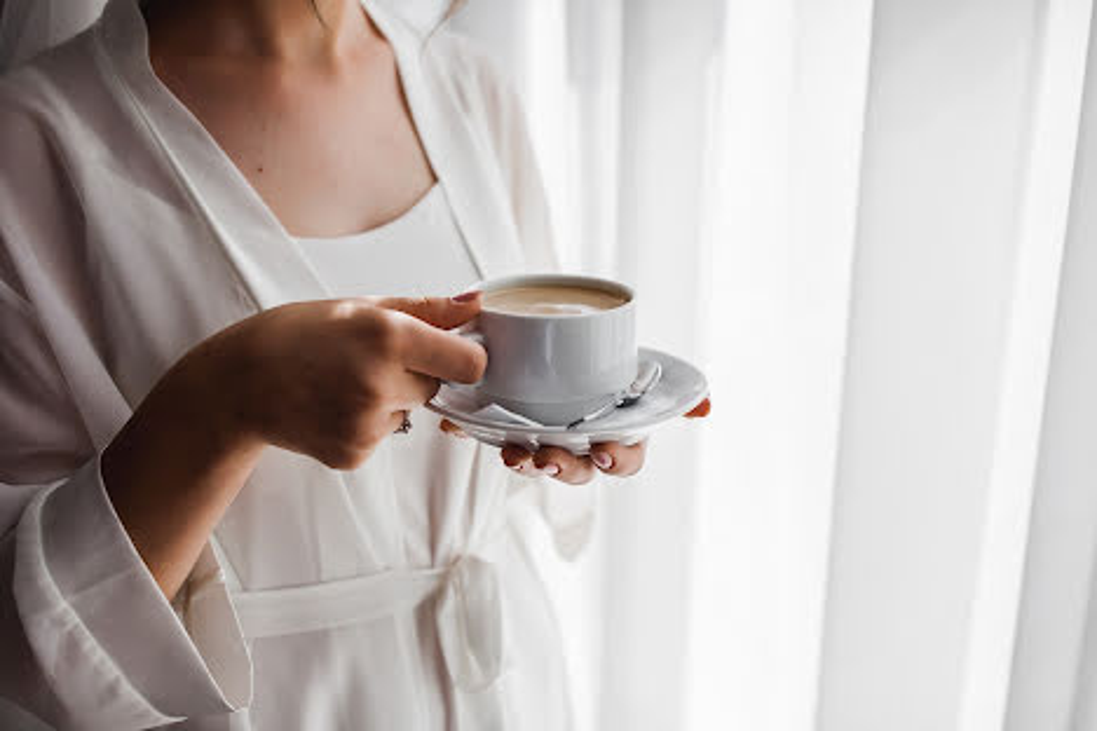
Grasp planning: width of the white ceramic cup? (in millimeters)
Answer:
Approx. 79 millimeters.
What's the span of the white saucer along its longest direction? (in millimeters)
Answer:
Approx. 148 millimeters.
